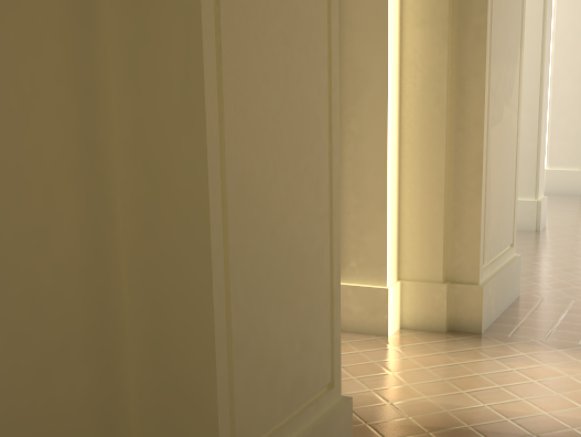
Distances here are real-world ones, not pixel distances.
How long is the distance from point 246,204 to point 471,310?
4.40 metres

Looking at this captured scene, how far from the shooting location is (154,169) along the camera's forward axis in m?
4.14

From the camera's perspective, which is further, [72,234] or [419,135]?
[419,135]

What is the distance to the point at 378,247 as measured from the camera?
8189 mm

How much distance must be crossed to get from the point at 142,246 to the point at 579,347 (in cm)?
478

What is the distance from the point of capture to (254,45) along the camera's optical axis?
434 centimetres

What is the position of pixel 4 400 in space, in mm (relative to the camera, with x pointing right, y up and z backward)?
(-1072, -684, -3643)

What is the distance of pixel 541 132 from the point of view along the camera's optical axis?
42.8 ft

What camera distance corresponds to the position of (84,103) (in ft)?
13.2

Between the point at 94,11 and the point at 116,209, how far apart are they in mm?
813

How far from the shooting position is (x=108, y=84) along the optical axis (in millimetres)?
4158

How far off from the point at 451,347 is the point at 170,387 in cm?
407

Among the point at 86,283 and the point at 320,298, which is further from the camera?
the point at 320,298

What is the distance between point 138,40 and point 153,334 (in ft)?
4.11

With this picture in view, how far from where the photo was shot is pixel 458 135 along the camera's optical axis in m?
8.16

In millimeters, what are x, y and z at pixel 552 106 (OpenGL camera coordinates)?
(4504, 1909, -16607)

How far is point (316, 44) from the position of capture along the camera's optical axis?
195 inches

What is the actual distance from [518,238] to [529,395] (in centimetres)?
617

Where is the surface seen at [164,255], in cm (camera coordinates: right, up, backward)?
(-54, -16, -419)

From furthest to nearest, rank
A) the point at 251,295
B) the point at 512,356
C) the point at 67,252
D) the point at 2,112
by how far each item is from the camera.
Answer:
the point at 512,356 > the point at 251,295 > the point at 67,252 > the point at 2,112

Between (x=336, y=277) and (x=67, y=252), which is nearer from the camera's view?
(x=67, y=252)

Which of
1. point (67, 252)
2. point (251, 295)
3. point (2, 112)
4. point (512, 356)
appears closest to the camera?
point (2, 112)

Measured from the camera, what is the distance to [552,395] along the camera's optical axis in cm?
668
